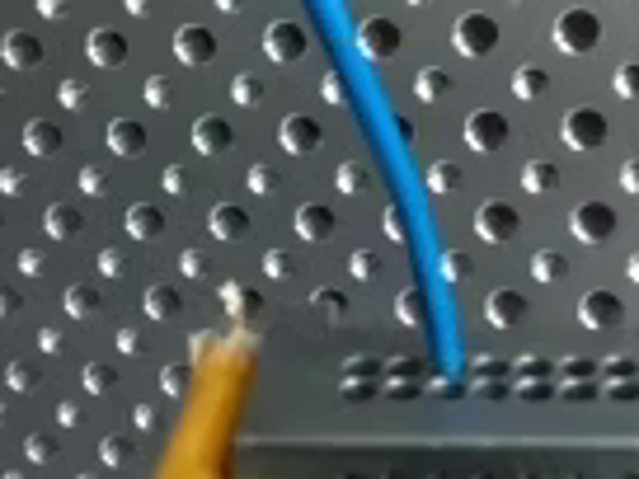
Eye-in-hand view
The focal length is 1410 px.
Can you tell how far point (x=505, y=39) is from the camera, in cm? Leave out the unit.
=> 27.1
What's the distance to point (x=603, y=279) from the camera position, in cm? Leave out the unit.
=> 28.6
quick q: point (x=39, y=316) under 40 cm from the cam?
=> Yep.
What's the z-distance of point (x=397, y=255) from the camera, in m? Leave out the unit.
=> 0.299
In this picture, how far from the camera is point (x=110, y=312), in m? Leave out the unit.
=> 0.331
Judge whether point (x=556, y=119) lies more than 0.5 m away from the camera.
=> Nope.
